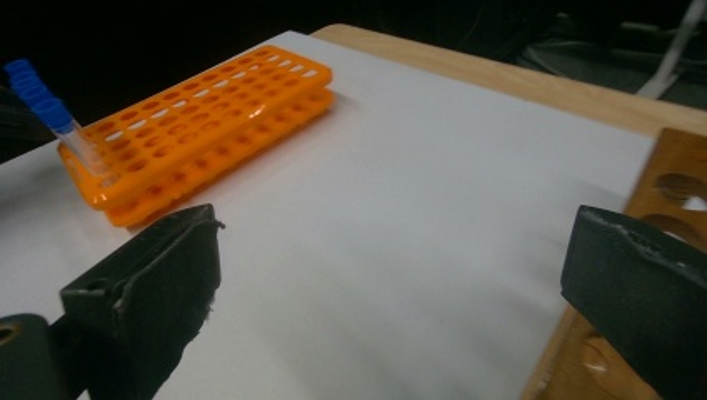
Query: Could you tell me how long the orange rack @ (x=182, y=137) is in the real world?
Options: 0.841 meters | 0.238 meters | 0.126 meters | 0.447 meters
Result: 0.238 meters
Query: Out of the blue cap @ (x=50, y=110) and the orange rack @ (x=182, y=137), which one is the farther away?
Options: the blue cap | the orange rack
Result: the orange rack
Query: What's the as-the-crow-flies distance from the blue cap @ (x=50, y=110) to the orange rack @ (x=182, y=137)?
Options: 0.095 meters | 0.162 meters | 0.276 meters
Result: 0.095 meters
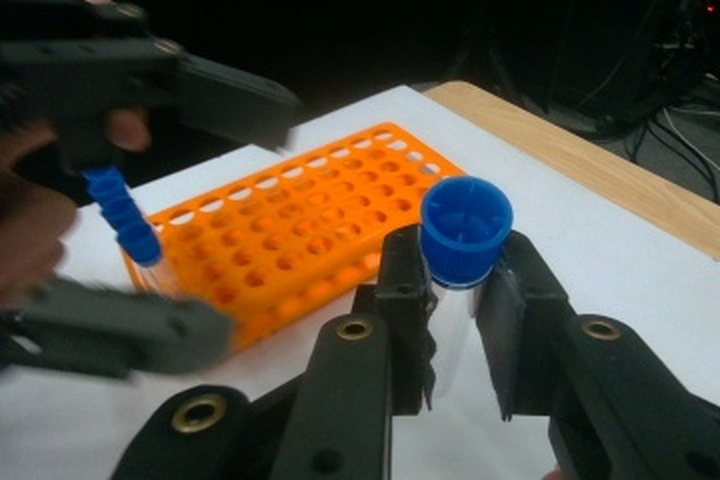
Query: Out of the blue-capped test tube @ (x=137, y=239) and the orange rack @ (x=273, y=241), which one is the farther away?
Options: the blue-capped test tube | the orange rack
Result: the orange rack
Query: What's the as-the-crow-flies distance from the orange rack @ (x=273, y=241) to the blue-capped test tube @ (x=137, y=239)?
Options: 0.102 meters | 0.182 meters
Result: 0.102 meters
